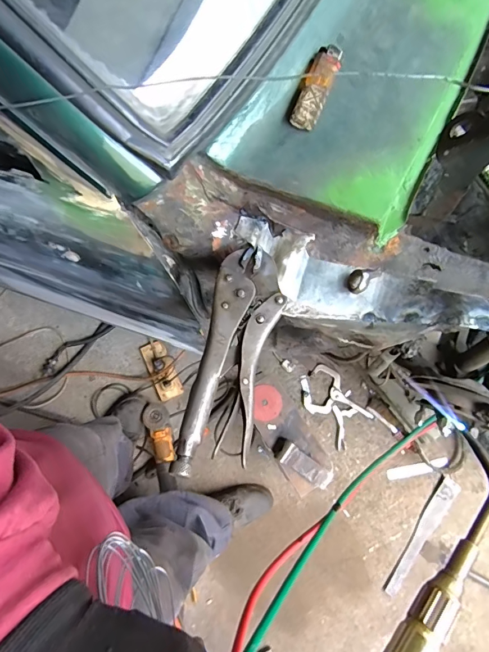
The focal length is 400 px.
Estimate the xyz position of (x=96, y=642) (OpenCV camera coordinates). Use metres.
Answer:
(-0.073, 0.156, 0.196)

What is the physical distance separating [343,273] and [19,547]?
41.2cm

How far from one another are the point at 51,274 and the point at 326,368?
1.061 m

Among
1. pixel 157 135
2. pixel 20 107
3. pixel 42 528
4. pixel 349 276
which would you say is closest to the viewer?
pixel 42 528

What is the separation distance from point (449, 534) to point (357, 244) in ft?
4.310

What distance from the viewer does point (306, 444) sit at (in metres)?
1.104

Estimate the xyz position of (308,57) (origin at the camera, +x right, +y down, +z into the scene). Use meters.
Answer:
(0.057, -0.241, 0.358)

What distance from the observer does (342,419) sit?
1354 mm

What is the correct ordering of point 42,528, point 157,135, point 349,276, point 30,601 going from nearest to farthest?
point 30,601, point 42,528, point 157,135, point 349,276

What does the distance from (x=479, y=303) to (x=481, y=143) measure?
8.87 inches

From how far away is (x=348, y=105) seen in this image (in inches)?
14.21

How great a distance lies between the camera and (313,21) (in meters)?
0.355

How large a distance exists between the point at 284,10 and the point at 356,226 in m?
0.193

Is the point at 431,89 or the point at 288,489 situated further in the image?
the point at 288,489

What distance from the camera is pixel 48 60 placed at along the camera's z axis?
27.8 cm

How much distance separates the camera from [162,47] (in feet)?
1.239

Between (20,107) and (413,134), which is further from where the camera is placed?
(413,134)

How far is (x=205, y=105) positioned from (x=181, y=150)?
0.141 ft

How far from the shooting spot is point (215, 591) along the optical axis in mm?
1272

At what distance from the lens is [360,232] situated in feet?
1.247

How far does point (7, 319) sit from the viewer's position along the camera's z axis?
53.90 inches

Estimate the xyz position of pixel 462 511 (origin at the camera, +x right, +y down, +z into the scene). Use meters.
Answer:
(0.720, 0.610, 1.310)
